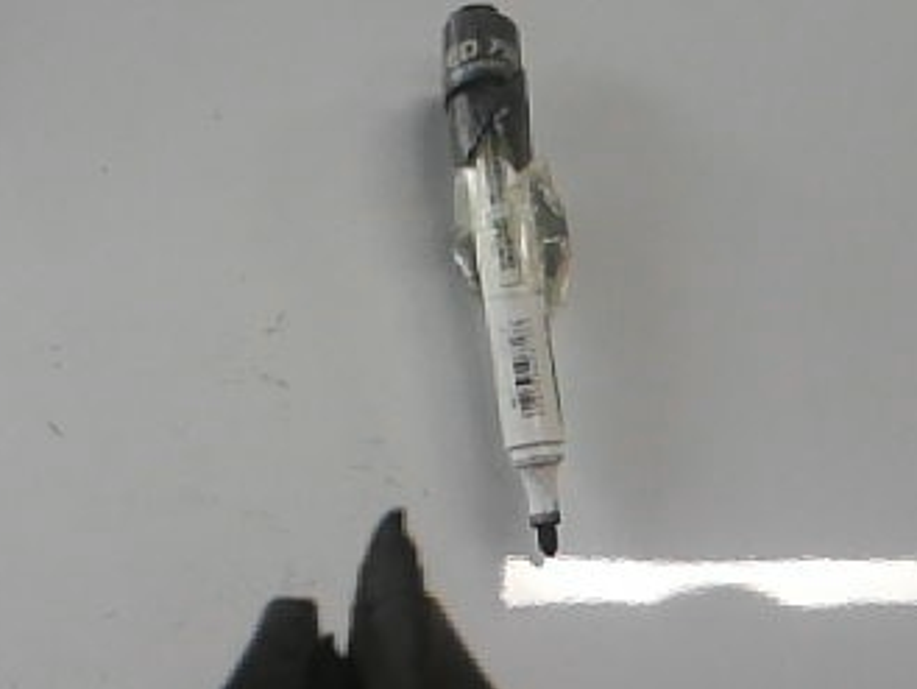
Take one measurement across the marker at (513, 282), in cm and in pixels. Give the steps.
Physical span ≈ 12.8 cm
Edges: (493, 7), (531, 527)
Span in pixels = √((531 − 493)² + (527 − 7)²) = 521 px
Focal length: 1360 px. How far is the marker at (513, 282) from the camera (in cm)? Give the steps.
Depth = focal length × physical span ÷ span in pixels = 1360 × 12.8 ÷ 521 = 33.4 cm
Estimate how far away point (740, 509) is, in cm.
33.6
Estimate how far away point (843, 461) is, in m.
0.34
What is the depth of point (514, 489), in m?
0.34
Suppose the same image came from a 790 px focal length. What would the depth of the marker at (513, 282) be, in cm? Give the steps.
Depth = focal length × physical span ÷ span in pixels = 790 × 12.8 ÷ 521 = 19.4 cm
